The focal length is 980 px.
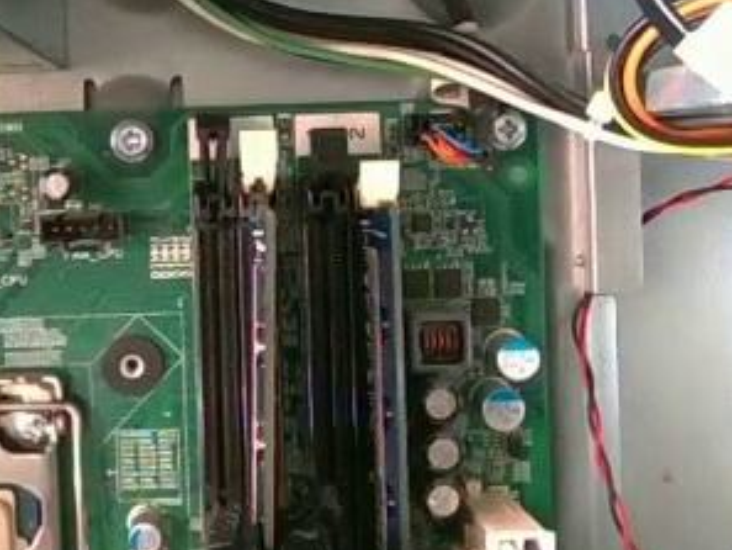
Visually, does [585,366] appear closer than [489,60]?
No

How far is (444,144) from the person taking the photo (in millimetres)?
186

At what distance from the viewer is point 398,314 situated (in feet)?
0.547

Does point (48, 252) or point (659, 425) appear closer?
point (48, 252)

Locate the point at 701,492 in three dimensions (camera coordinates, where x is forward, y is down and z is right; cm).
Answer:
(22.3, 4.4, 6.8)

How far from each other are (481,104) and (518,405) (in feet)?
0.185

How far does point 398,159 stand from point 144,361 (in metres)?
0.062

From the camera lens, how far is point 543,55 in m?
0.201

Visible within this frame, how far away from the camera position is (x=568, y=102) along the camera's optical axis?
0.184 metres

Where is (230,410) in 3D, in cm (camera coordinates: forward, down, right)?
(17.1, 2.3, -2.4)

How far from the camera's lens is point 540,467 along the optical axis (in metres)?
0.196

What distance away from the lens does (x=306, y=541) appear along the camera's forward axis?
0.448 feet

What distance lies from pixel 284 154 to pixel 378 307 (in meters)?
0.033

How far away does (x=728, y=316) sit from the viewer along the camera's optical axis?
0.219 metres

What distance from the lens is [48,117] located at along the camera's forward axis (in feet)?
0.587

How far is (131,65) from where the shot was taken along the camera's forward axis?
0.616ft

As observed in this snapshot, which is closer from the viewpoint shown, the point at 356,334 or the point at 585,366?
the point at 356,334

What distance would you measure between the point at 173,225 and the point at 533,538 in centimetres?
8.4

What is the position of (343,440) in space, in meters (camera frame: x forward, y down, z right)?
(0.175, 0.028, -0.004)

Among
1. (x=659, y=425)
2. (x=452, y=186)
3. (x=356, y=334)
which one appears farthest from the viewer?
(x=659, y=425)

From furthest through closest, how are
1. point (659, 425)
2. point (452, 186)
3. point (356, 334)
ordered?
point (659, 425) > point (452, 186) > point (356, 334)

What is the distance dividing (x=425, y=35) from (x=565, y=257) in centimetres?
5.4

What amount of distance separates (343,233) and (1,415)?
74 millimetres
